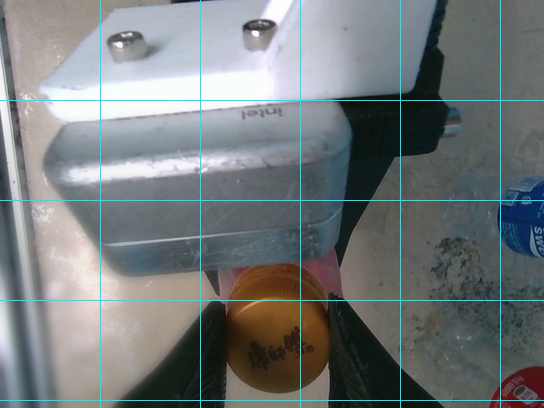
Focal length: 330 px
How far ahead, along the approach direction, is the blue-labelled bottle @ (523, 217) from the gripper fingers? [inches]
Roughly 5.6 inches ahead of the tips.
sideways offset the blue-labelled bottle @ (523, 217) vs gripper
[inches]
Roughly 7.1 inches to the right.
